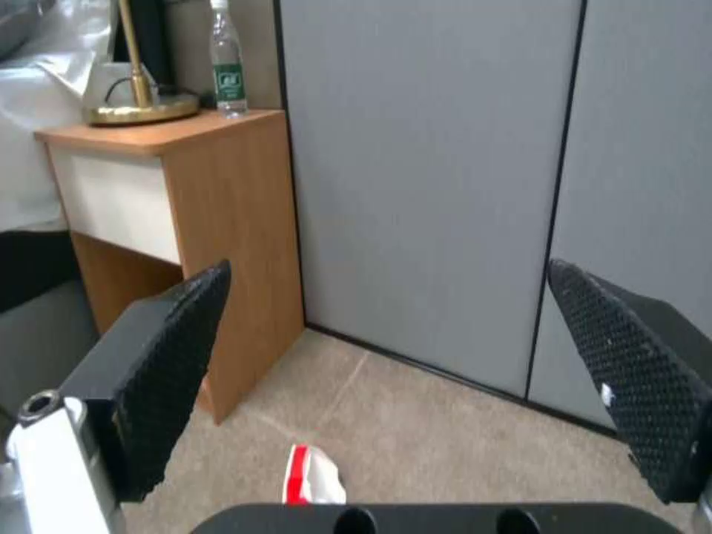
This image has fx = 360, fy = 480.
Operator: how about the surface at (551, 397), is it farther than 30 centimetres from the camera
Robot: yes
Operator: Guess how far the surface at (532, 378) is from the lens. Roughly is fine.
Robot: Maybe 68 centimetres.
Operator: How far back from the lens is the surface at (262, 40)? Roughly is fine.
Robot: I'd say 76 centimetres.
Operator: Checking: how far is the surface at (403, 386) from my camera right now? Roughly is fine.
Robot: Close to 81 centimetres.
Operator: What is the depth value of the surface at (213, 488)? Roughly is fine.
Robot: Roughly 65 centimetres.
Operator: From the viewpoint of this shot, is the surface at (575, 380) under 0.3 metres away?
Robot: no
